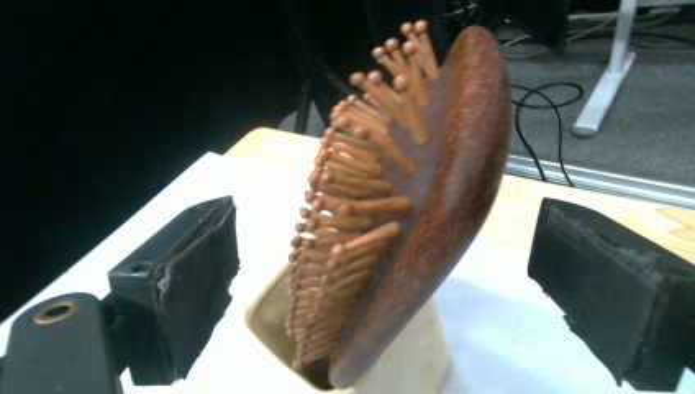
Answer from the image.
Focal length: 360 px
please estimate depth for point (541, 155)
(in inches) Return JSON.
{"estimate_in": 46.7}

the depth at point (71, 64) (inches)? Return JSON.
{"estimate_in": 36.4}

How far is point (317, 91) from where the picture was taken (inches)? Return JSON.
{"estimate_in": 57.3}

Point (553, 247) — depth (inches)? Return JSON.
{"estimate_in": 3.3}

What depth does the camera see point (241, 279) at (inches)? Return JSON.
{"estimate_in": 13.9}

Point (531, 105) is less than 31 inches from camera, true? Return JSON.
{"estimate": false}

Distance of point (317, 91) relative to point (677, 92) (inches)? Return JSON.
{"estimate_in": 49.7}

